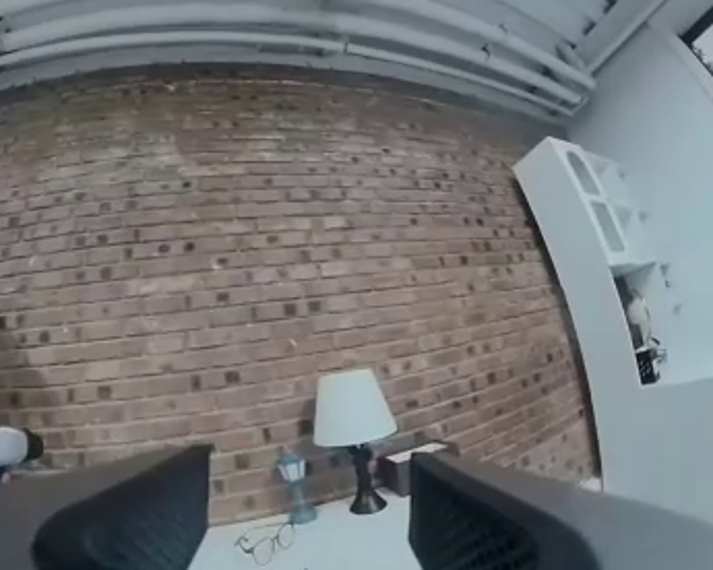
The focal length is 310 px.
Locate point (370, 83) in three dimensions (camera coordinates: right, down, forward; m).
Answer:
(0.099, -1.045, 1.485)

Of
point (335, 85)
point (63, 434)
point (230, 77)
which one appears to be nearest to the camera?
point (63, 434)

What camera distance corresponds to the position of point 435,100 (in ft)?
5.333

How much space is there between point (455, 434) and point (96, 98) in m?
1.920

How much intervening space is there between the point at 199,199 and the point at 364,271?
2.016ft

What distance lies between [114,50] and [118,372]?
1496 millimetres

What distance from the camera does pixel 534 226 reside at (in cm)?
153.1

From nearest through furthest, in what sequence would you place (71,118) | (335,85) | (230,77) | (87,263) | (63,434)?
1. (63,434)
2. (87,263)
3. (71,118)
4. (230,77)
5. (335,85)

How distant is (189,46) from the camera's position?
3.828ft

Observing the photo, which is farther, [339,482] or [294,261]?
[294,261]

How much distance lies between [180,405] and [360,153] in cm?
114.3

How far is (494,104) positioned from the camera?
1.883 m

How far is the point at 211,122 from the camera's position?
1.067m

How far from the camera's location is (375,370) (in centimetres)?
96.2

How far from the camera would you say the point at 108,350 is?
693 mm

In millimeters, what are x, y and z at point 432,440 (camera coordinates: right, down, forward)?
(259, 502, 948)

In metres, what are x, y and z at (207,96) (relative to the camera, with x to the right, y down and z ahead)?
(-0.600, -0.809, 1.109)

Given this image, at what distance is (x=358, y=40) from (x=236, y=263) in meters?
1.252

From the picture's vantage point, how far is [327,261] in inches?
40.70

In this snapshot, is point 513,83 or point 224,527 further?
point 513,83

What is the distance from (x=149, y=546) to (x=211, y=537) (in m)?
0.823

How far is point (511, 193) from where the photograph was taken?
155.3 centimetres

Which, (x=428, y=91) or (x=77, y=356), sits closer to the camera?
(x=77, y=356)
